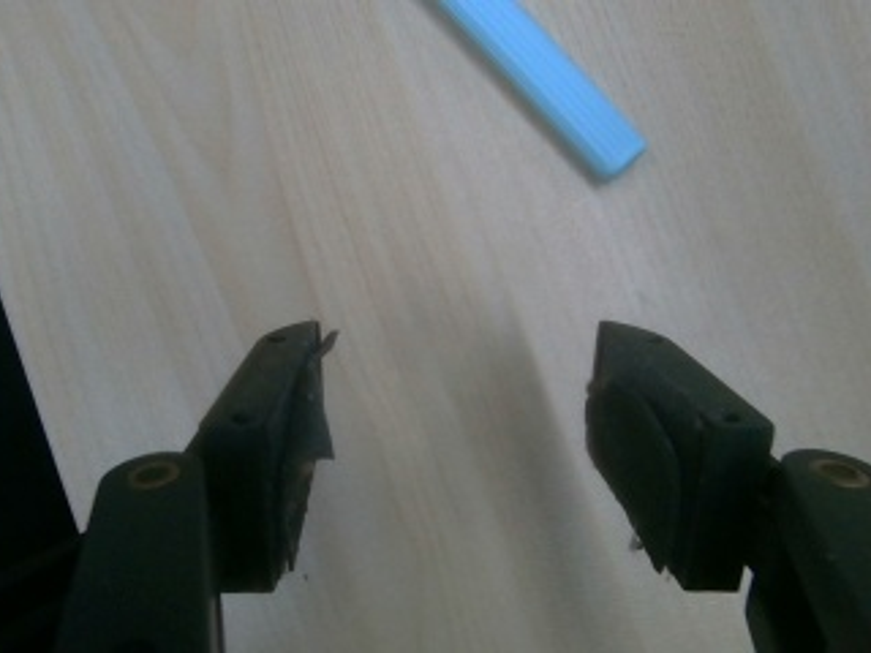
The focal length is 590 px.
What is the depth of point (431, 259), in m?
0.138
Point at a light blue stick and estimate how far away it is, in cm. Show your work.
Location: (540, 69)
Edges: (523, 92), (565, 53)
Apparent size = √((565 − 523)² + (92 − 53)²) = 57 px
Real size ≈ 1.2 cm
Distance from the camera = focal length × real size ÷ apparent size = 590 × 1.2 ÷ 57 = 12.4 cm
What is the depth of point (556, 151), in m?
0.137
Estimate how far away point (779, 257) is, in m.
0.134
